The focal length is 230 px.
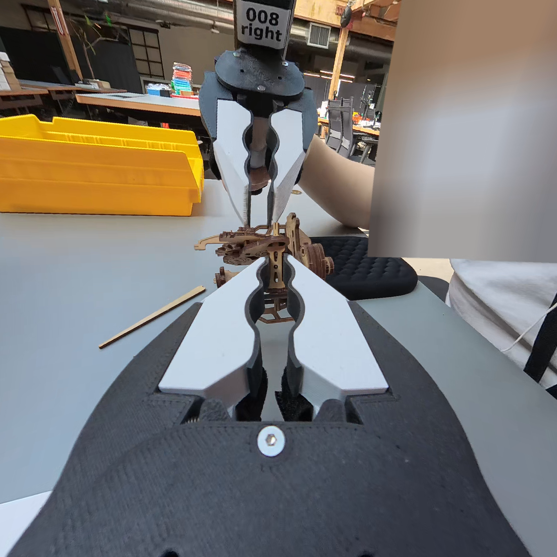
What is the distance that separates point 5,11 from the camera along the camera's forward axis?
185.78 inches

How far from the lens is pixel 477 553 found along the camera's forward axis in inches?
1.45

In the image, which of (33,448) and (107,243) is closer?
(33,448)

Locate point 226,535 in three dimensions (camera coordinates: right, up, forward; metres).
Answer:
(-0.009, -0.043, 0.039)

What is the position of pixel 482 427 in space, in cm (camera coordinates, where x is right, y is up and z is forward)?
(15.1, -11.1, 17.3)

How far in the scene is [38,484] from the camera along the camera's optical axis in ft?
0.405

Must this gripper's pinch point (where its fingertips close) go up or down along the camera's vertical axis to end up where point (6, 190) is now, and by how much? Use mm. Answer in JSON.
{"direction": "up", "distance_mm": 107}

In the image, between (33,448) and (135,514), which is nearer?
(135,514)

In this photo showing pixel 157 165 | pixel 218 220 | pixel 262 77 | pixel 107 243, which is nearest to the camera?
pixel 262 77

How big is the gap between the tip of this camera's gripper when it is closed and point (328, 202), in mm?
244

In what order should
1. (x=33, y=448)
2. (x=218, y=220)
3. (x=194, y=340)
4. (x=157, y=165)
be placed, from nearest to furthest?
(x=194, y=340), (x=33, y=448), (x=157, y=165), (x=218, y=220)

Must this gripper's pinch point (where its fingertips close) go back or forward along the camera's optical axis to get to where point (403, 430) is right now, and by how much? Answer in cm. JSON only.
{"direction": "back", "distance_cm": 9.7}

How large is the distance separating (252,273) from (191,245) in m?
0.246

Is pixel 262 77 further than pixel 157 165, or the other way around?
pixel 157 165

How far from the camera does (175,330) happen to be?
0.271ft

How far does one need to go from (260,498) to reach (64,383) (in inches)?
7.65

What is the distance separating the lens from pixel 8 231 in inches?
11.98

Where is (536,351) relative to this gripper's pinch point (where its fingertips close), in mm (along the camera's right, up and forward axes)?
(241, -82, 65)

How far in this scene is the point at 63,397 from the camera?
15.7 centimetres

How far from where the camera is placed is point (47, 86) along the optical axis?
10.060 ft

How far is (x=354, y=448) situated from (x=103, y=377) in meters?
0.192

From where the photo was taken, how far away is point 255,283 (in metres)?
0.107

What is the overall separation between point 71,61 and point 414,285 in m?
7.777

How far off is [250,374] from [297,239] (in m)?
0.102

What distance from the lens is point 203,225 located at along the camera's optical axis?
382 millimetres

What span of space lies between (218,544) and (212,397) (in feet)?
0.096

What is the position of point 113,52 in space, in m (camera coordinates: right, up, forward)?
(-3.457, 4.739, 4.898)
